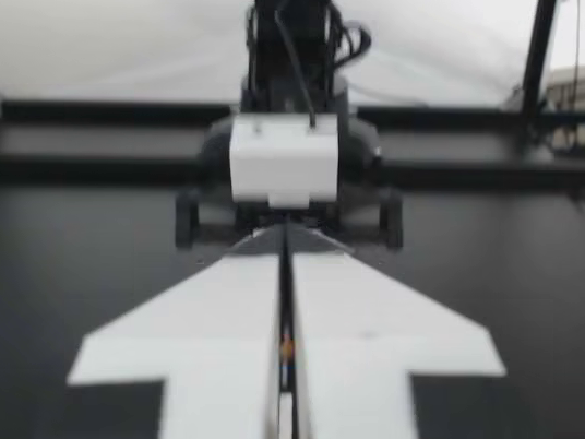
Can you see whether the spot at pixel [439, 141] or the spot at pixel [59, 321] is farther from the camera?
The spot at pixel [439, 141]
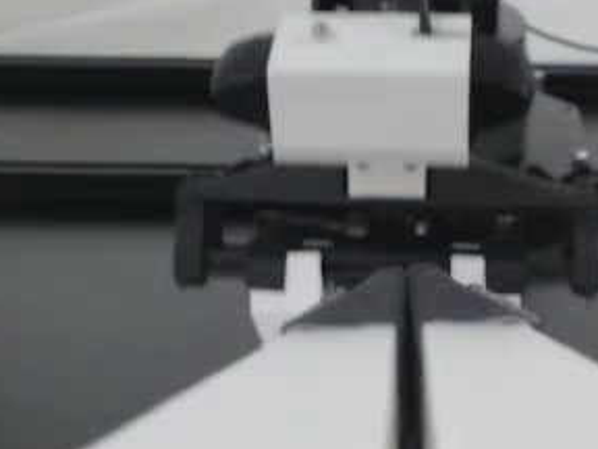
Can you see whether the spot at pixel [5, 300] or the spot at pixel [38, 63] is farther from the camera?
The spot at pixel [38, 63]
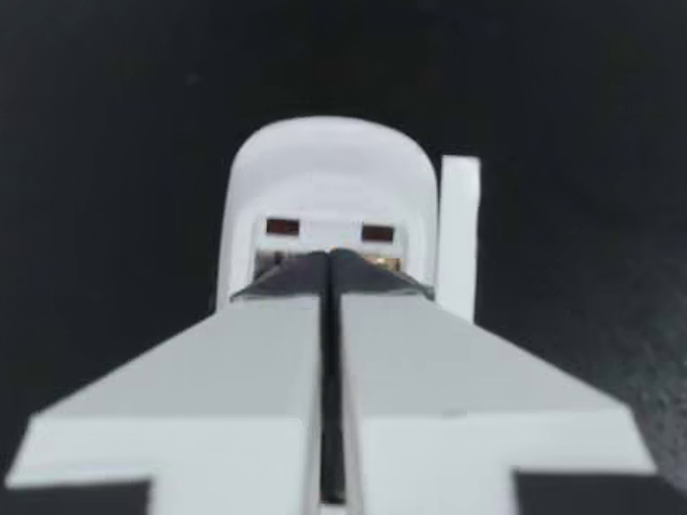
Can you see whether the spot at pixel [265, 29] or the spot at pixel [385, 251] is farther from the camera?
The spot at pixel [265, 29]
